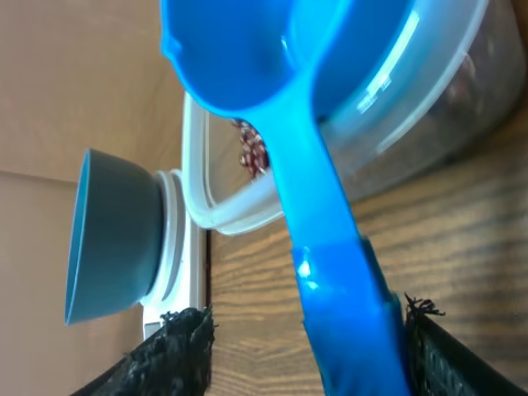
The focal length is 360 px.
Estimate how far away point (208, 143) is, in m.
0.19
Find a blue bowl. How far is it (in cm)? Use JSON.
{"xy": [118, 216], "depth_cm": 29.1}
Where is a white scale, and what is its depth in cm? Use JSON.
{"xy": [176, 293], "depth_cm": 32.5}
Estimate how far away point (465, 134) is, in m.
0.13
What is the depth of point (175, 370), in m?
0.07
